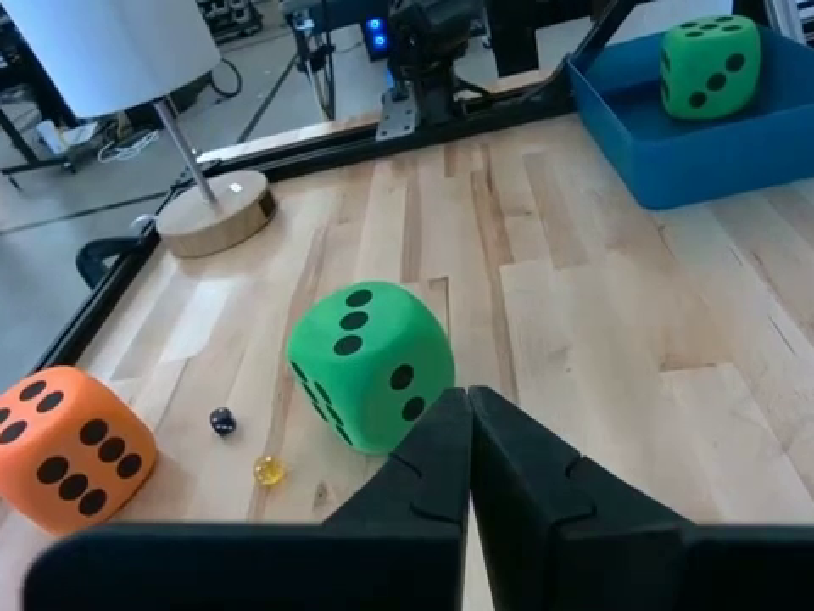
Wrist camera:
> Suppose the image is mirrored top-to-bottom; is the bright green die at x=370, y=350 then positioned higher in it than the orange die at x=58, y=447?
no
> If motion from the orange die at x=58, y=447's position to the bright green die at x=370, y=350's position continued one more equal step, would it end up to the right or left of the bright green die at x=370, y=350?
right
> Which half of the picture would contain the orange die at x=58, y=447, left or right, after a flip that keeps the left and right edges where they are?
left
> Would the bright green die at x=370, y=350 have a bigger row number than the orange die at x=58, y=447 in an image array where row 0 is the top?
no
